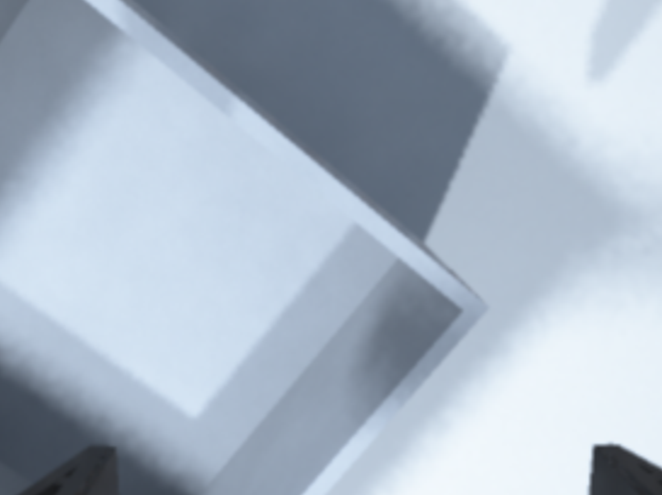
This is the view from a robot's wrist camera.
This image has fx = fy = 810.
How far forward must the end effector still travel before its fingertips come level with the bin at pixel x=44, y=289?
Approximately 11.1 centimeters.
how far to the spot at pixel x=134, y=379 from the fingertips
roughly 13.3 centimeters
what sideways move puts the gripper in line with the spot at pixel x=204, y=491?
From here, 4.6 centimeters to the left.
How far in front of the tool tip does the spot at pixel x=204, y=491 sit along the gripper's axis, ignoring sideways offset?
Something like 11.3 centimeters.
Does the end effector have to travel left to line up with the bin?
Yes.
